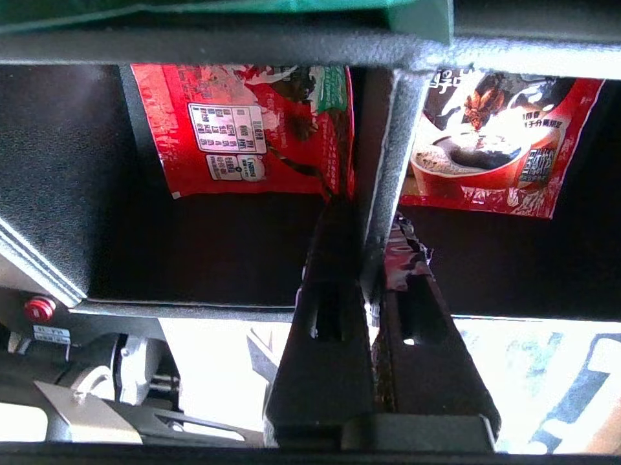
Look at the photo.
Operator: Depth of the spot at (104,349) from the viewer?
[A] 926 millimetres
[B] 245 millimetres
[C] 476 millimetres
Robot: C
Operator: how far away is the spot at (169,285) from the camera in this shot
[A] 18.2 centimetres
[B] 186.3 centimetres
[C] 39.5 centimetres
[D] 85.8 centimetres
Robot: A
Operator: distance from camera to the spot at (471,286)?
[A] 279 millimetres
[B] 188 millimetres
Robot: B
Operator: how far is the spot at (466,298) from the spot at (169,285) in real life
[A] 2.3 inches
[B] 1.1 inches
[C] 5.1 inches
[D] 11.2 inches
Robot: C
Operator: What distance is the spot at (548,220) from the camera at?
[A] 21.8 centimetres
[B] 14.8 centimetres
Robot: A
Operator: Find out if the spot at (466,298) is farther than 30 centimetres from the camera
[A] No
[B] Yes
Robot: A
